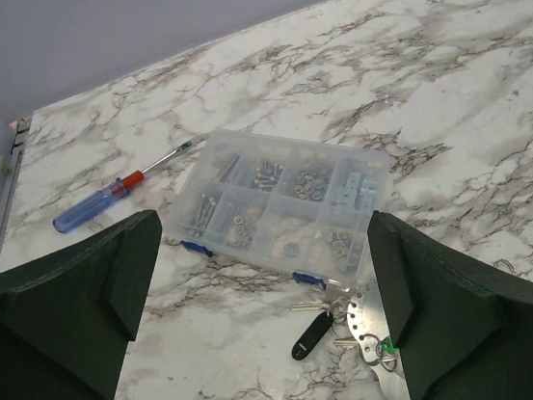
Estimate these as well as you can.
Operator: In which direction and by how much should the end effector translate sideways to align with the black-tagged key? Give it in centimeters.
Robot: right: 4.4 centimeters
Operator: How far does the hand have to reach forward to get level with the black-tagged key? Give it in centimeters.
Robot: 3.0 centimeters
